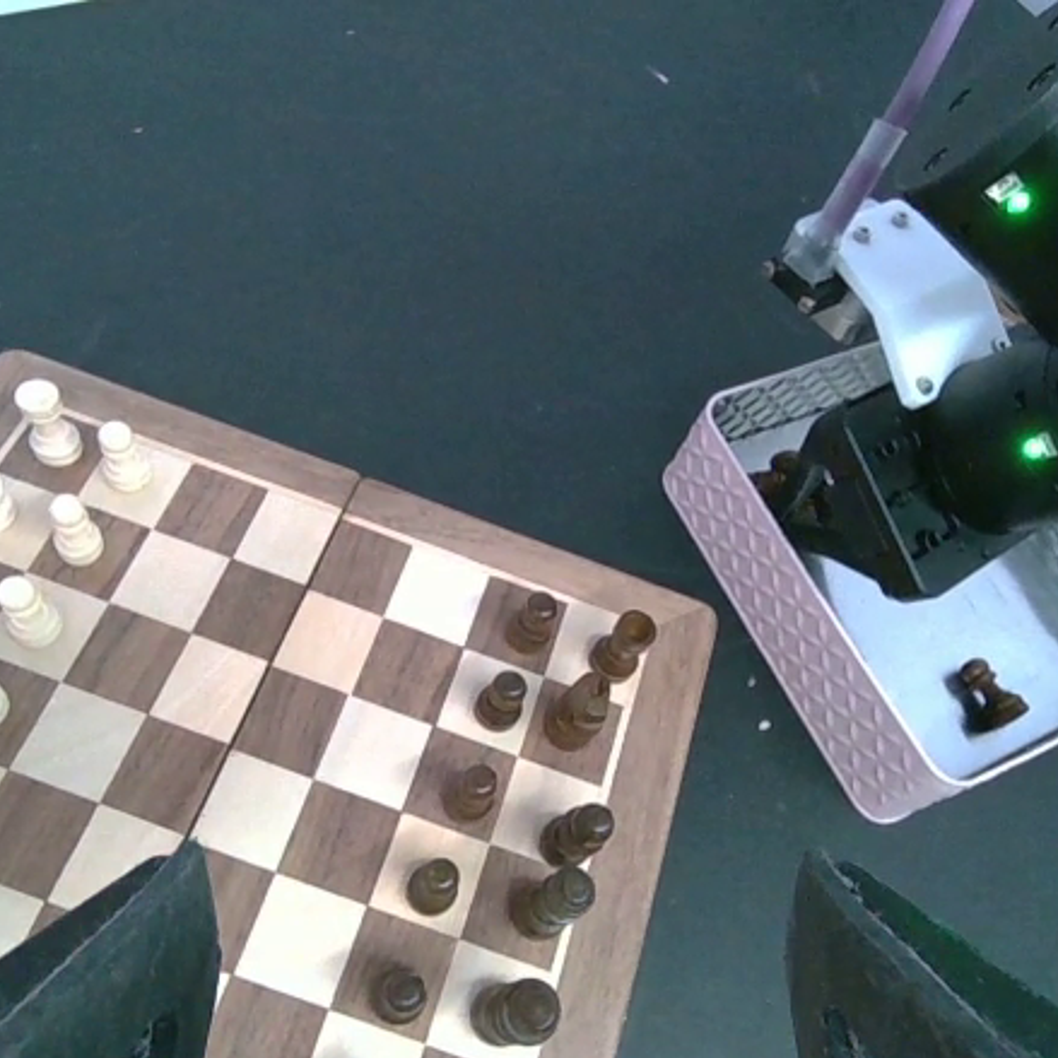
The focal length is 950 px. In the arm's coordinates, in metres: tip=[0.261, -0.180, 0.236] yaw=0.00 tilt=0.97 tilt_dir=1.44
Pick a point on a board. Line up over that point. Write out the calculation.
Board: pixel (259, 685)
Where the gripper would land: (379, 1039)
Offset right in the picture ~ -0.047 m
Offset up in the picture ~ 0.104 m
Picture right, in the arm's axes = (cos(yaw), sin(yaw)) = (cos(0.00), sin(0.00)) = (1.000, 0.000)
Picture up, in the arm's axes = (-sin(yaw), cos(yaw)) = (0.000, 1.000)
Move = offset right * picture right + offset up * picture up = -0.047 * (1.000, 0.000) + 0.104 * (0.000, 1.000) = (-0.047, 0.104) m
Goal = tip + move = (0.261, -0.180) + (-0.047, 0.104) = (0.214, -0.076) m
Length of the move = sqrt((-0.047)**2 + 0.104**2) = 0.114 m
Already lined up (within 0.02 m)? 0.114 >= 0.02, so no
